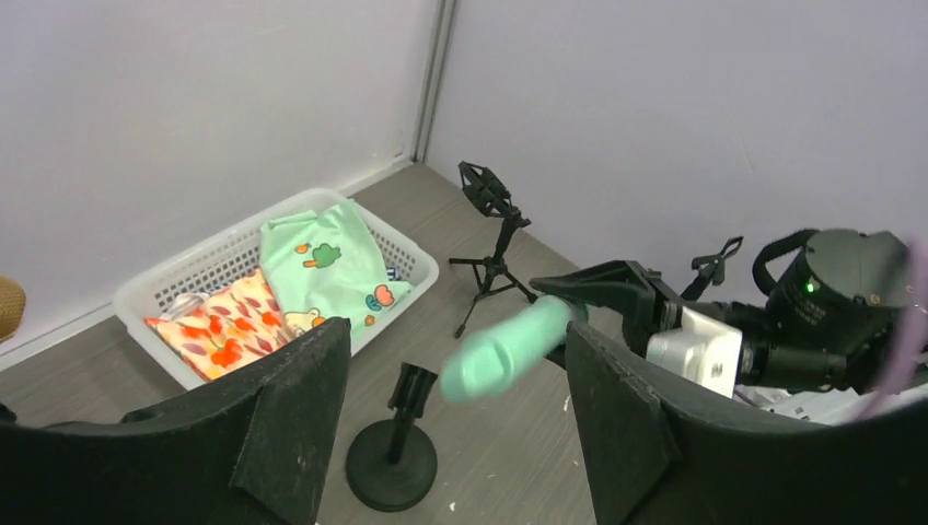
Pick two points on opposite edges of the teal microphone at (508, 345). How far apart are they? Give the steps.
Actual size ≈ 3.0 cm
Edges: (493, 327), (528, 368)
Size in the image = √((528 - 493)² + (368 - 327)²) = 54 px
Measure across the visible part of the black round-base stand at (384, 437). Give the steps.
Actual size ≈ 9.1 cm
Edges: (356, 437), (428, 437)
Size in the image = 428 - 356 = 72 px
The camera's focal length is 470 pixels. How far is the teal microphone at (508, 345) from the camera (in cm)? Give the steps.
Distance = focal length · actual size / size in the image = 470 · 3.0 / 54 = 26.1 cm
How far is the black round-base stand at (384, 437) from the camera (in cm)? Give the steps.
Distance = focal length · actual size / size in the image = 470 · 9.1 / 72 = 59.4 cm
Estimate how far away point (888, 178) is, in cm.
60.9
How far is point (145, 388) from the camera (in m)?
0.587
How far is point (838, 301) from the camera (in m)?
0.250
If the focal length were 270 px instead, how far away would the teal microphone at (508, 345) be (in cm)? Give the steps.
Distance = focal length · actual size / size in the image = 270 · 3.0 / 54 = 15.0 cm
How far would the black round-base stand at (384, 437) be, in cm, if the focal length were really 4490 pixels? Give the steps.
Distance = focal length · actual size / size in the image = 4490 · 9.1 / 72 = 567.5 cm
